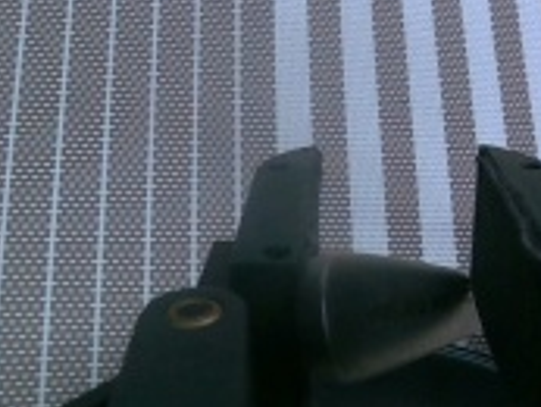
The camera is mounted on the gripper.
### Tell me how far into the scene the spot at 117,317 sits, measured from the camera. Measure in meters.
About 0.192 meters

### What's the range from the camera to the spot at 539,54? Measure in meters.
About 0.237 meters

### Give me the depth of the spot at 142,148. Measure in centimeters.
About 20.4 centimeters

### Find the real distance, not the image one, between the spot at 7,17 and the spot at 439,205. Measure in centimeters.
About 14.4 centimeters

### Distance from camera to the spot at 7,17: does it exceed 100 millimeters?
Yes

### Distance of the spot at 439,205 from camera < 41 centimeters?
Yes

